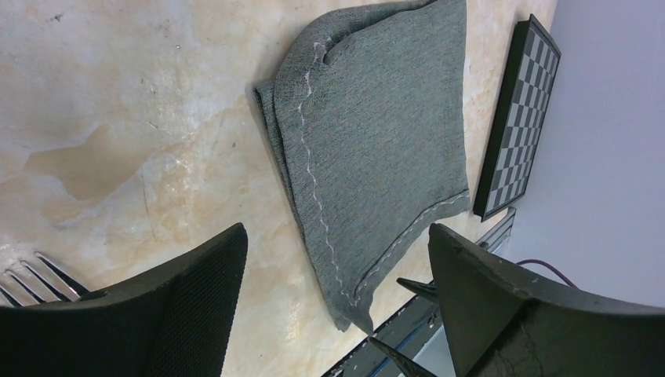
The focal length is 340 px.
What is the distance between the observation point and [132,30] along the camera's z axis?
142 mm

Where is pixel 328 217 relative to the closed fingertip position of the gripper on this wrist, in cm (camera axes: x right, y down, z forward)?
(-0.8, 0.3, 11.8)

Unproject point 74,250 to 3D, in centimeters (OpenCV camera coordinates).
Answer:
(-11.5, 2.7, 14.6)

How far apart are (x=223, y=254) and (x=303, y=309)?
0.609ft

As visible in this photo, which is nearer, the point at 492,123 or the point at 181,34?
the point at 181,34

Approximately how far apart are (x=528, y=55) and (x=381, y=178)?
0.382 meters

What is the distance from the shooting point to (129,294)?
7.2cm

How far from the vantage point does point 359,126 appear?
26.7 cm

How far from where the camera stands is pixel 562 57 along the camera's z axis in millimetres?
716

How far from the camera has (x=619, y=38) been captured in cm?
65.1

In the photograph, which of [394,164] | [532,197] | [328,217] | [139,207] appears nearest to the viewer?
[139,207]

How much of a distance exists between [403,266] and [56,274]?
34.4cm

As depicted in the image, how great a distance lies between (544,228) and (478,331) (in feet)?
2.772

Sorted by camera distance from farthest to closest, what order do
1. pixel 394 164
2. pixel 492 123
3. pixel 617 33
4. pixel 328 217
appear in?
pixel 617 33
pixel 492 123
pixel 394 164
pixel 328 217

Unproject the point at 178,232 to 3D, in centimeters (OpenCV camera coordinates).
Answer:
(-8.6, 2.4, 18.2)

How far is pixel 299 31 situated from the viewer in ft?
0.679

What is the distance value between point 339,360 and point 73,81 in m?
0.334

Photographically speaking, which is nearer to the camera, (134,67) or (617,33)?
(134,67)

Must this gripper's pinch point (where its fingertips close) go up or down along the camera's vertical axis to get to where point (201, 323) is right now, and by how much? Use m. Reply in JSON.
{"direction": "down", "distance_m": 0.020}

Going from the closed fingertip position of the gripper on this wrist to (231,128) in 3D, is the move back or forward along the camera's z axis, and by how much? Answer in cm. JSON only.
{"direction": "forward", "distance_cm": 4.0}

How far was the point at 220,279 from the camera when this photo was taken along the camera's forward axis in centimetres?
11.4

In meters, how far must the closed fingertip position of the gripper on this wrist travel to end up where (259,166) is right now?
0.086

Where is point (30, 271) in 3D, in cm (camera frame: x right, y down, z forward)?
(-12.6, 3.4, 13.7)

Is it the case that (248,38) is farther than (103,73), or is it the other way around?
(248,38)

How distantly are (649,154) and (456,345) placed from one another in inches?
31.28

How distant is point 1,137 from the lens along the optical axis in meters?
0.121

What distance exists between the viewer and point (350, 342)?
1.194 feet
